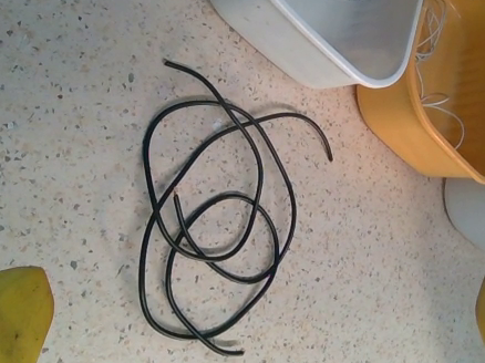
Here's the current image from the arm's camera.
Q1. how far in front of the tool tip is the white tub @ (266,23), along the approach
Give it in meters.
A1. 0.20

